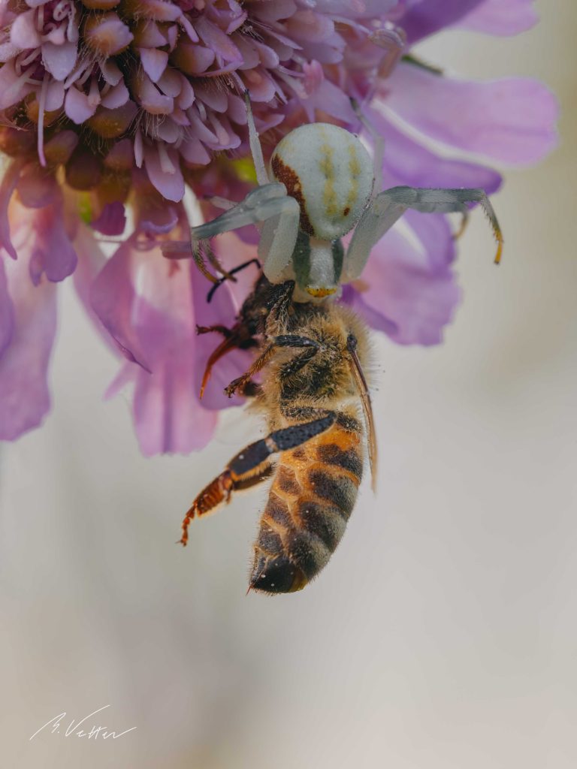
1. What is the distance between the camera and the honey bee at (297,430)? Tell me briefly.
It's roughly 2.6 inches from the lens.
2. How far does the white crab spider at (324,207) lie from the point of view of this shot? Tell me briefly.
Maybe 2.6 inches.
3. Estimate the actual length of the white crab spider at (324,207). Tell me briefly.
It comes to about 0.5 inches.
